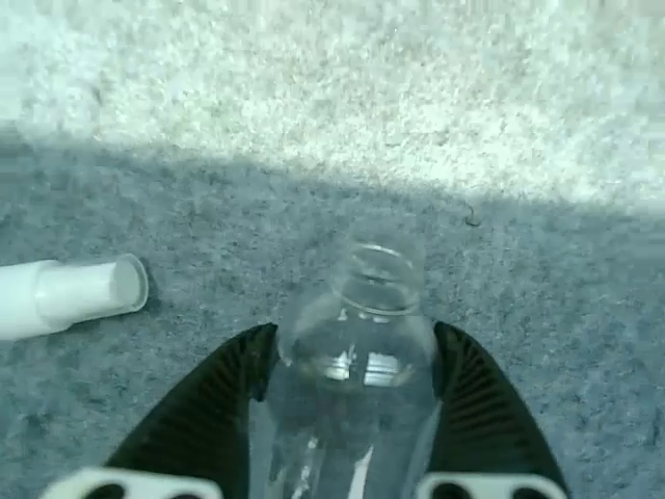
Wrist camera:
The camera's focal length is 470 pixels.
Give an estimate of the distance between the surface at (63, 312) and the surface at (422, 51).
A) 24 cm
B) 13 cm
B
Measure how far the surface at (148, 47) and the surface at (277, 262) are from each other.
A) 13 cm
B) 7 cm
B
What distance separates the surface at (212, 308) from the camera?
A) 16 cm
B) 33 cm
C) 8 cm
A
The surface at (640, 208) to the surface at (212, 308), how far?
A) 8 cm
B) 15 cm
B
